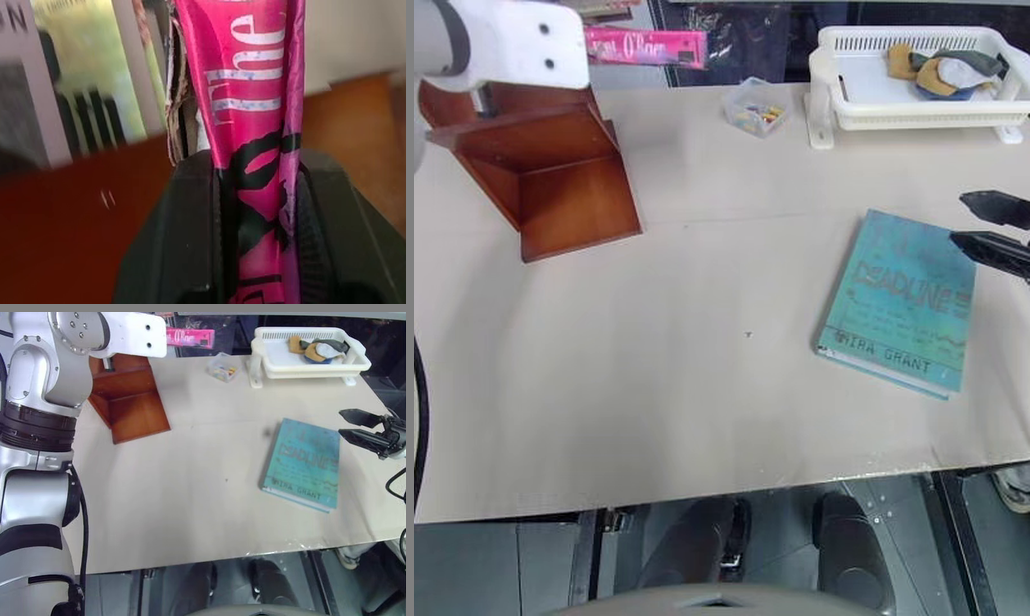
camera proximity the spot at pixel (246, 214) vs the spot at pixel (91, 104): spot at pixel (246, 214)
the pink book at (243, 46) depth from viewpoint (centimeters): 8
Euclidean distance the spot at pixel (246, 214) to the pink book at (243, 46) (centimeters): 3
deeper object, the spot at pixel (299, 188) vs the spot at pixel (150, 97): spot at pixel (150, 97)
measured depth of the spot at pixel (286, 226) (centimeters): 8
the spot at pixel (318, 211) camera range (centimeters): 7
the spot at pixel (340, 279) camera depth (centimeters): 6
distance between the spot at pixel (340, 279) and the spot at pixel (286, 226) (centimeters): 2
